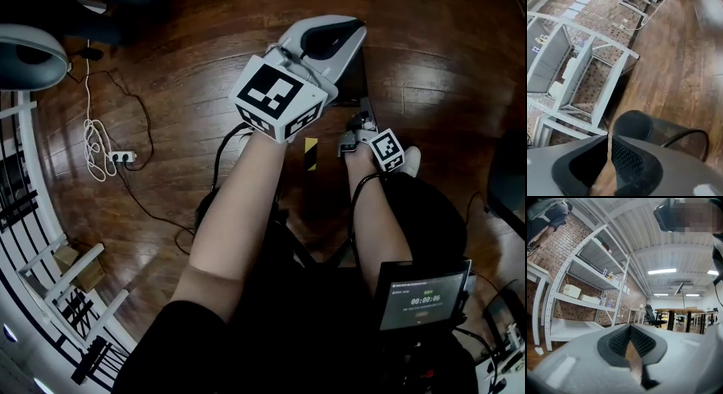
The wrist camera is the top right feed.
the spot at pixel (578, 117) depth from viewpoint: 128 centimetres
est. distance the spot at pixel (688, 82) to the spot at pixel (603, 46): 103 centimetres
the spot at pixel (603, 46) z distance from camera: 98 centimetres
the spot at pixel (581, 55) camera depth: 73 centimetres
